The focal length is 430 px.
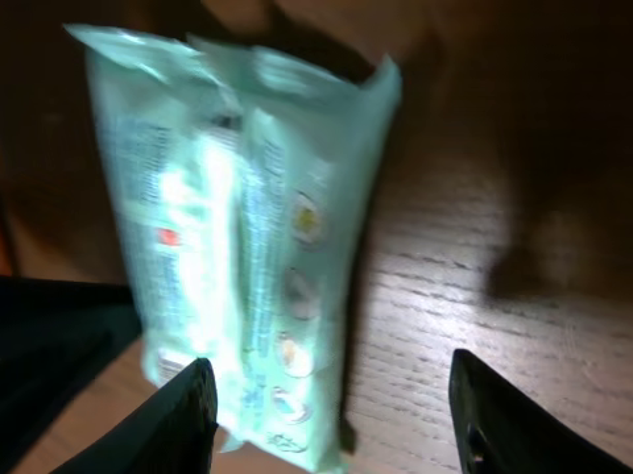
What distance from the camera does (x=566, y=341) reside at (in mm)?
101

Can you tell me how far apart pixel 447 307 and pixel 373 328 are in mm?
23

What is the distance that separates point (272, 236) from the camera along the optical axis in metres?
0.100

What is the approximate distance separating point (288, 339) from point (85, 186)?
0.104 metres

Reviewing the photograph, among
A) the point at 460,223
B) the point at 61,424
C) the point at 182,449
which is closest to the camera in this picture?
the point at 182,449

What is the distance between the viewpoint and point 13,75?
0.511ft

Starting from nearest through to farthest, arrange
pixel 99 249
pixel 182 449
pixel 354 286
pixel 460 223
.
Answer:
pixel 182 449, pixel 460 223, pixel 354 286, pixel 99 249

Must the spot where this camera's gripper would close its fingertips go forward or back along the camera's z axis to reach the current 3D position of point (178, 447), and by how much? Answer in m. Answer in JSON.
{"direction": "back", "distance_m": 0.019}

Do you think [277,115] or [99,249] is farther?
[99,249]

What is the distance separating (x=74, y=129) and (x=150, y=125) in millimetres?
67

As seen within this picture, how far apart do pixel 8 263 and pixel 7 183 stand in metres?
0.041

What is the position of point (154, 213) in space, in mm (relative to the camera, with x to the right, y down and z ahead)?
(-43, -6, 113)

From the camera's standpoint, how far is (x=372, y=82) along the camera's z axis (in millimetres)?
98

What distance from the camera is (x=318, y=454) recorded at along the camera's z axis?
0.425ft

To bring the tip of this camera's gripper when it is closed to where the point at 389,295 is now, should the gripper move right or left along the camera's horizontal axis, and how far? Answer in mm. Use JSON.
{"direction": "right", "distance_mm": 19}

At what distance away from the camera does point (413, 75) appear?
0.095m

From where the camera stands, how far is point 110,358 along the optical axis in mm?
157

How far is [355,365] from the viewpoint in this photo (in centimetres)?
13.2

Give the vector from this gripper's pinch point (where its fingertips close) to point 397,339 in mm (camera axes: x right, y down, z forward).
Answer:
(22, -5, 27)

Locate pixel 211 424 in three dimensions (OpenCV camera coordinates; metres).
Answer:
(-0.023, 0.041, 0.093)

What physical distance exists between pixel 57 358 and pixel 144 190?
2.96 inches

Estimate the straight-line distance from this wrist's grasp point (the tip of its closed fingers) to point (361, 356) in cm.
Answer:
3.7

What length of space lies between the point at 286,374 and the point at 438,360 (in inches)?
1.66

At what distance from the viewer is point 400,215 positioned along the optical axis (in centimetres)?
10.8

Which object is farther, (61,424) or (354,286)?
(61,424)

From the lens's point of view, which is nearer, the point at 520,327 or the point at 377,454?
the point at 520,327

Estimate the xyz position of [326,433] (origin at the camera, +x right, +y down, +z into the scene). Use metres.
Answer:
(0.003, 0.059, 0.128)
